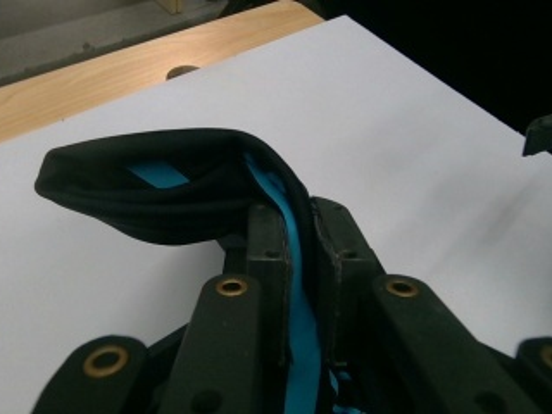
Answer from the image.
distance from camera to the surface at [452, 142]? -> About 0.411 m.
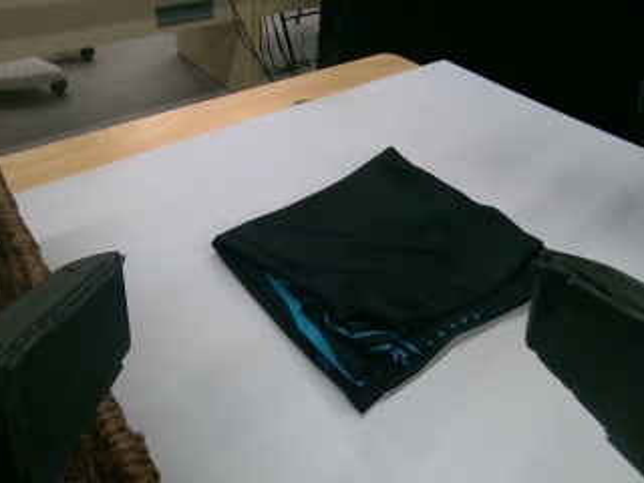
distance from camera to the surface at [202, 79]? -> About 1.875 m.
